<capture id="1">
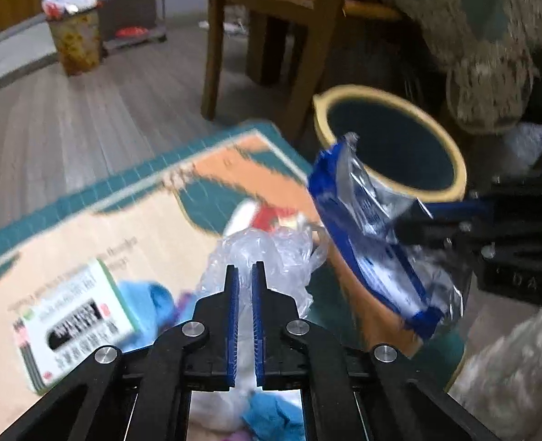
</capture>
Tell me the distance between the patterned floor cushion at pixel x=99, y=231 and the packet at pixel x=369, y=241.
26.2 cm.

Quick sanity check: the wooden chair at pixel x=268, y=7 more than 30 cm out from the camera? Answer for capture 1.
Yes.

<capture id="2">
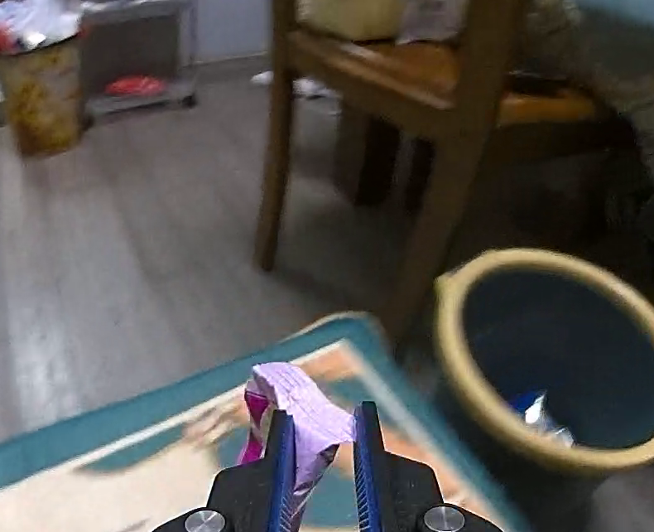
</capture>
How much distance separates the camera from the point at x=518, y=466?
36.5 cm.

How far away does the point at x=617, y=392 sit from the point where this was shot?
49.8 cm.

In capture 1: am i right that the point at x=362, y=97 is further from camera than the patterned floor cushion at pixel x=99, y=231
Yes.

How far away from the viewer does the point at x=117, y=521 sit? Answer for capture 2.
29.2 cm.

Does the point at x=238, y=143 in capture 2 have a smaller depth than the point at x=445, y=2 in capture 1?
No.

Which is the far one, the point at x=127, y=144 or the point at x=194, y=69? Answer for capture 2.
The point at x=194, y=69.

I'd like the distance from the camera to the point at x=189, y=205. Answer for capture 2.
100.6 cm.

